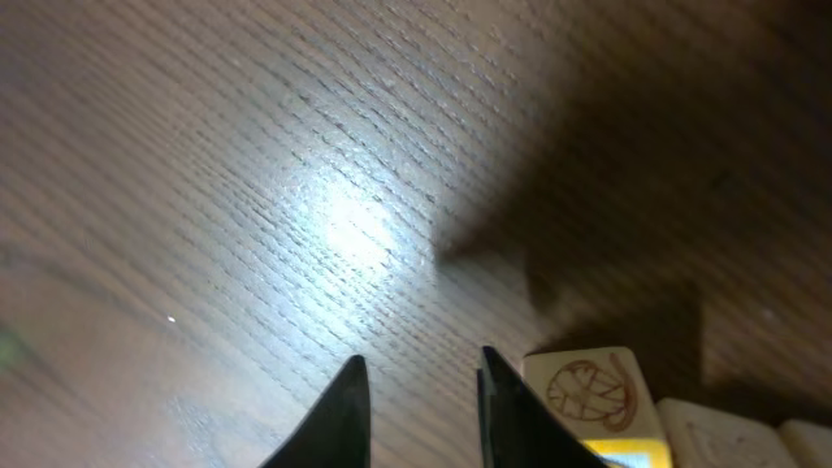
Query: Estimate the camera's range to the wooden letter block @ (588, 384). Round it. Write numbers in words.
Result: ten centimetres
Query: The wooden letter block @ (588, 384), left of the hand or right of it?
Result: right
